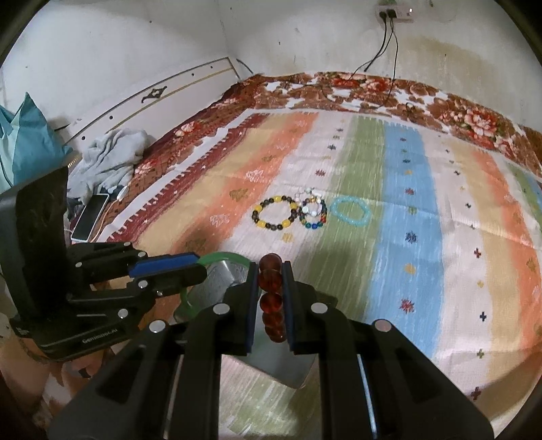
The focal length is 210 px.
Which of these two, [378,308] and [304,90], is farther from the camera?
[304,90]

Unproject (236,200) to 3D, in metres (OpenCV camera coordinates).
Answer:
(-0.066, -0.035, 0.398)

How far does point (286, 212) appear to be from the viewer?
358 millimetres

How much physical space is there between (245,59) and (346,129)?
0.963 m

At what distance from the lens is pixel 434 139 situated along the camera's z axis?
0.460 metres

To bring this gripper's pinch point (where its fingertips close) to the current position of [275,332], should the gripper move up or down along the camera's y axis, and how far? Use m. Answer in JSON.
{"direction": "down", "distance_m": 0.039}

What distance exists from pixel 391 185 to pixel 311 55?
94.3cm

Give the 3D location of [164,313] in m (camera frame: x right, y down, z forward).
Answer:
(-0.152, 0.135, 0.247)

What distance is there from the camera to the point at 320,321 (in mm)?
72

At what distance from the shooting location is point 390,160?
16.38 inches

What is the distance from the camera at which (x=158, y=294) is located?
0.119m

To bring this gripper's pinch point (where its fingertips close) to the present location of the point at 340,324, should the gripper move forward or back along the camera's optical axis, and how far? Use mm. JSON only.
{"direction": "back", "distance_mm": 61}

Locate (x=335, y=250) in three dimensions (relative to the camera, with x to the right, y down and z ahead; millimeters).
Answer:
(93, 46, 291)

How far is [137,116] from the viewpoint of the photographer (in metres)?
0.688

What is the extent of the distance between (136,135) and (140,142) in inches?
1.85

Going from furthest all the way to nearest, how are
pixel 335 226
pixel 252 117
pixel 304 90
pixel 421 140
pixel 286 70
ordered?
pixel 286 70
pixel 304 90
pixel 252 117
pixel 421 140
pixel 335 226

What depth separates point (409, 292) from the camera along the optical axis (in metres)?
0.219

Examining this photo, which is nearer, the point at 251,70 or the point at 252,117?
the point at 252,117

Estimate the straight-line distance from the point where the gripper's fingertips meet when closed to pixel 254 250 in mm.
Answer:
183

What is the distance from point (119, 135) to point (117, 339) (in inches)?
29.13

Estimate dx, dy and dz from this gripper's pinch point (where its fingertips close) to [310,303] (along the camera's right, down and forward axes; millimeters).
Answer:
(16, 0, -44)

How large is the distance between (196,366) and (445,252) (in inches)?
13.97

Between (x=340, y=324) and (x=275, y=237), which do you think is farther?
(x=275, y=237)

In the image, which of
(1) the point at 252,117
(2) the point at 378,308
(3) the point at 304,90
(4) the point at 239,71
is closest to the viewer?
(2) the point at 378,308

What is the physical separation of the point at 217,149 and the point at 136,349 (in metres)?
0.595

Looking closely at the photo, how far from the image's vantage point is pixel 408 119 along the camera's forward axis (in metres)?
0.559

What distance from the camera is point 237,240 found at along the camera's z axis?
327 mm
